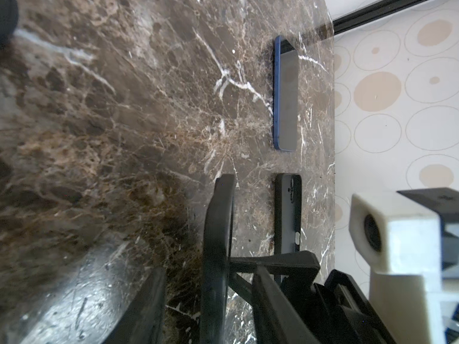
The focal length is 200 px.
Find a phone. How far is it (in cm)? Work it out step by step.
Position in the image: (285, 52)
Edge pixels: (285, 150), (286, 40)
Size in the image = sqrt((286 - 285)**2 + (150 - 40)**2) = 110 px
Physical size ~ 14.8 cm
Depth = focal length * physical size / size in the image = 200 * 14.8 / 110 = 26.9 cm
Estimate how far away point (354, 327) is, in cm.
11.5
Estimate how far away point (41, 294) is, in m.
0.090
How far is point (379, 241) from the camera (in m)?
0.096
